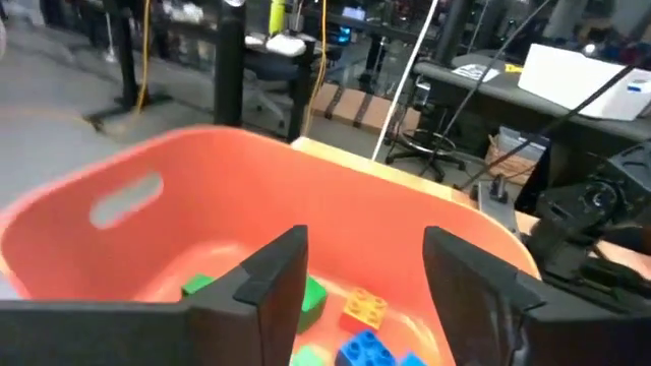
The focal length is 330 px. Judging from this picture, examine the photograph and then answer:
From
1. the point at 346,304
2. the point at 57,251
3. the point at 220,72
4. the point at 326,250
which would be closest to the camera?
the point at 57,251

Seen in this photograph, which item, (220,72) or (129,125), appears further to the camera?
(129,125)

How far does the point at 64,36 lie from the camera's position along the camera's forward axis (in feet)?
11.55

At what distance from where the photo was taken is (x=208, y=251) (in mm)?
308

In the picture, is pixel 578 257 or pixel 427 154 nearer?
pixel 578 257

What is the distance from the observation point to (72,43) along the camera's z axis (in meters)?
3.42

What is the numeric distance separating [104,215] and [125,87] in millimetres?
2732

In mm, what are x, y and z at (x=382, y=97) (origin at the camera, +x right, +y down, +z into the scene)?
(570, -938, 3452)

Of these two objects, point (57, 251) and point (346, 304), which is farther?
point (346, 304)

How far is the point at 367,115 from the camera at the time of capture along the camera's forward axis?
302.4cm

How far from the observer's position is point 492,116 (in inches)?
25.21

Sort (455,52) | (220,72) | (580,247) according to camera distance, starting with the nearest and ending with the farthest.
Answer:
(580,247) → (455,52) → (220,72)

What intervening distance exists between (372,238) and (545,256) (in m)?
0.23

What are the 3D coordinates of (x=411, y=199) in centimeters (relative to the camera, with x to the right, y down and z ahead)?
(6.5, 1.0, 25.8)

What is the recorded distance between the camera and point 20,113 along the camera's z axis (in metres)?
2.13

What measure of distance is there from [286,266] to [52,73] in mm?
3686

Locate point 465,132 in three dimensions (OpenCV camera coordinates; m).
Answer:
(1.154, -0.455, 2.773)

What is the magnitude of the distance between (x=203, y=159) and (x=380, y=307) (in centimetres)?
19.5

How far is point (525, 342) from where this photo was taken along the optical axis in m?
0.06

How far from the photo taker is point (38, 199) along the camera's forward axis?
0.17 metres

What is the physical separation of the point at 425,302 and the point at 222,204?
0.654 feet

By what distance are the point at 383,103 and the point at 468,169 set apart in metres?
1.22

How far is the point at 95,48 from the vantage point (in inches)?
132.68
